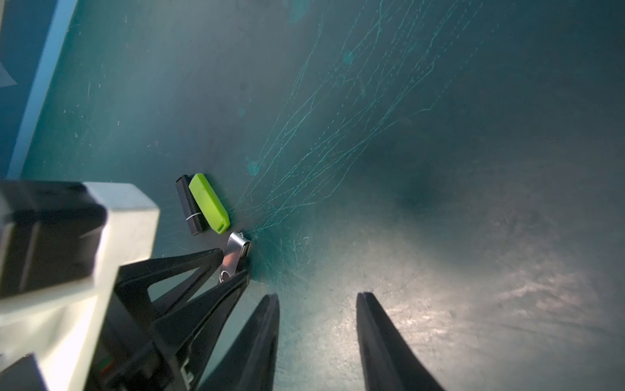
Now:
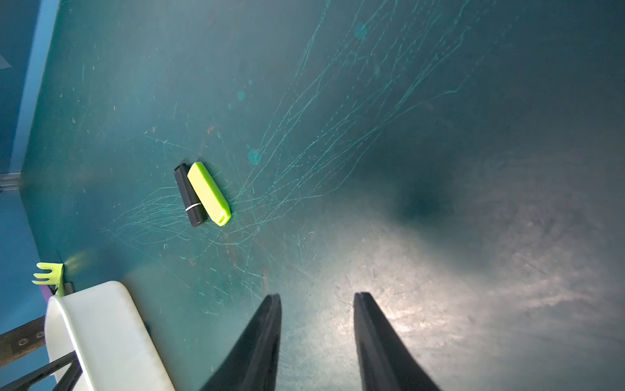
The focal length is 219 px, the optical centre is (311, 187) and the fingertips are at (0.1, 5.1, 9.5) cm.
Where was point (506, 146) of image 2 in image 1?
[474, 156]
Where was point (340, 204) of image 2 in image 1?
[332, 210]
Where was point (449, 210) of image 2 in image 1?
[429, 213]
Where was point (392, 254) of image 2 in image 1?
[380, 255]
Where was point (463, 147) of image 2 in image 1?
[438, 157]
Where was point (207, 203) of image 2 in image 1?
[207, 212]
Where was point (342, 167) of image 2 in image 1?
[333, 176]
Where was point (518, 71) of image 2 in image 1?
[480, 92]
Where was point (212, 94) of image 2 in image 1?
[214, 111]
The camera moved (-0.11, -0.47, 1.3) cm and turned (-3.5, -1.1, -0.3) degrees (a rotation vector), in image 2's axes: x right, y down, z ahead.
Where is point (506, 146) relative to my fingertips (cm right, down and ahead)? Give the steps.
Same point in image 1: (474, 156)
Lens distortion: small
Corrected for the turn = (474, 156) rotated by (3.5, 1.1, 0.3) degrees = (483, 143)
Parallax in x = 483 - 506 = -23 px
Pixels from centre = 483 - 311 = 172 px
Depth = (focal length * move right - pixels from centre * move ahead) / parallax = (219 * (-0.11) - 172 * 1.3) / (-23) = (-24.09 - 223.6) / (-23) = -247.69 / (-23) = 10.8 cm
Right of the camera = (x - centre x) * depth / focal length = (506 - 311) * 10.8 / 219 = 9.6 cm
Down from the camera = (y - centre y) * depth / focal length = (146 - 187) * 10.8 / 219 = -2.0 cm
From the fingertips = (right, down, depth) - fingertips = (9.6, -2.0, 10.8) - (0.1, 5.1, 9.5) = (9.5, -7.1, 1.3) cm
Between the fingers? no
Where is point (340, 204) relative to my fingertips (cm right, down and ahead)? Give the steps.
Same point in image 1: (332, 210)
Lens distortion: small
Corrected for the turn = (332, 210) rotated by (3.5, 1.1, 0.3) degrees = (336, 197)
Parallax in y = 197 - 204 = -7 px, too small to triangulate
Depth: about 14.4 cm
Right of the camera = (x - centre x) * depth / focal length = (340 - 311) * 14.4 / 219 = 1.9 cm
Down from the camera = (y - centre y) * depth / focal length = (204 - 187) * 14.4 / 219 = 1.1 cm
From the fingertips = (right, down, depth) - fingertips = (1.9, 1.1, 14.4) - (0.1, 5.1, 9.5) = (1.8, -4.0, 4.9) cm
Between the fingers? no
